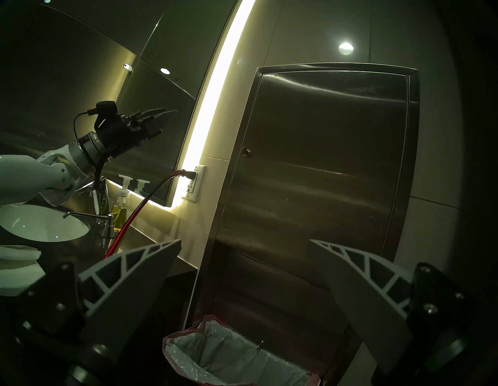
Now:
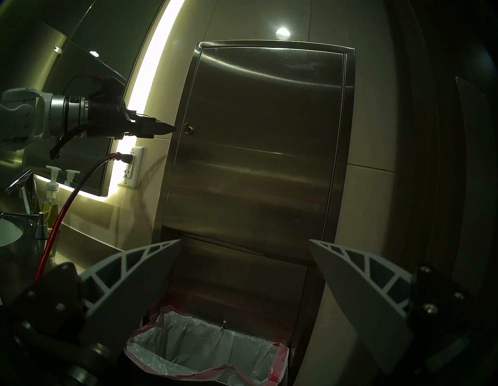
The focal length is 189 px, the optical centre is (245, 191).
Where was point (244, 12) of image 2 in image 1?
[304, 34]
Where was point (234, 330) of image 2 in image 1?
[270, 351]
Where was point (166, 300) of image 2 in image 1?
[210, 309]
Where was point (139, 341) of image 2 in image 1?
[178, 343]
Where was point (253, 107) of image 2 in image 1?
[311, 130]
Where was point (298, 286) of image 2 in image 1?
[343, 320]
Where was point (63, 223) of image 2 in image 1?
[131, 225]
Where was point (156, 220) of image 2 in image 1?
[211, 232]
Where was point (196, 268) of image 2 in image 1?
[242, 283]
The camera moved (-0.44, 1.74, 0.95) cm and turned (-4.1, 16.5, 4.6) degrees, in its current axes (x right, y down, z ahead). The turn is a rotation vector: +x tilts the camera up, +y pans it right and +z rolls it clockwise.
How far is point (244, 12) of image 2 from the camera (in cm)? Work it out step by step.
In image 1: (304, 34)
Lens distortion: too large to triangulate
Depth: about 47.8 cm
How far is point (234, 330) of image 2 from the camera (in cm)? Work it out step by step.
In image 1: (270, 351)
Lens distortion: too large to triangulate
Depth: about 48.5 cm
